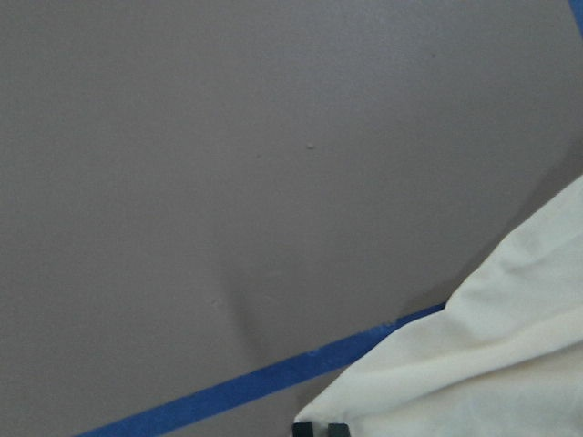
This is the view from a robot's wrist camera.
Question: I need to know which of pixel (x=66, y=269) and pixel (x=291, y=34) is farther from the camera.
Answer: Pixel (x=291, y=34)

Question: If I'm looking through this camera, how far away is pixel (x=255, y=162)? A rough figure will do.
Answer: 7 inches

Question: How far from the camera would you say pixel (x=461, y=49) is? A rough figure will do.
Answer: 7 inches

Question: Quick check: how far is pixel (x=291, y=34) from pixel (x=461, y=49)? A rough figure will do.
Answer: 3 inches

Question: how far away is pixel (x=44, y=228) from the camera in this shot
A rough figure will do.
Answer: 6 inches

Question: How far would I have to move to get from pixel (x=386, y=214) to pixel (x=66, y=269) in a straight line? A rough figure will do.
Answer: 5 inches

